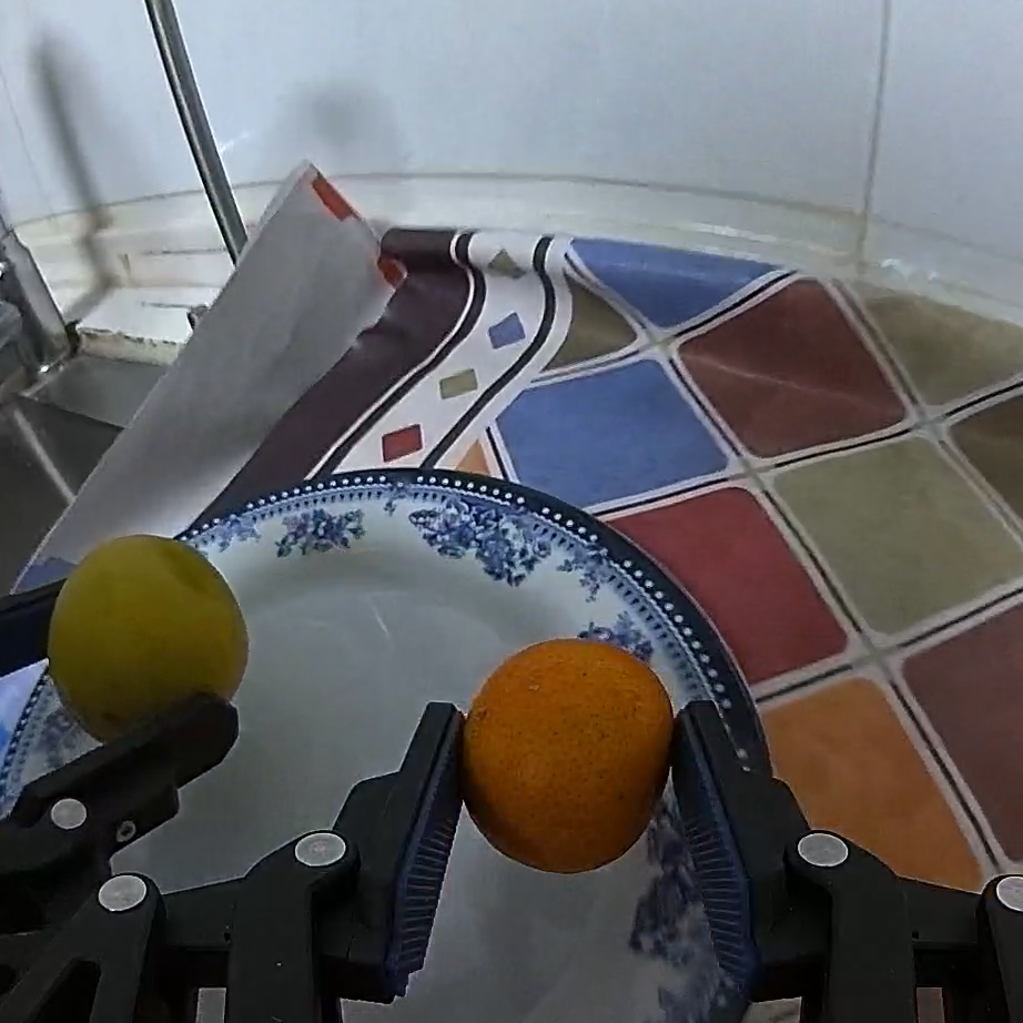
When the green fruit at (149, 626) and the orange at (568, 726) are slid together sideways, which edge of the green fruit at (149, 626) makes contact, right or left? Right.
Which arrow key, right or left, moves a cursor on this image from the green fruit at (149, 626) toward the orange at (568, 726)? Right.
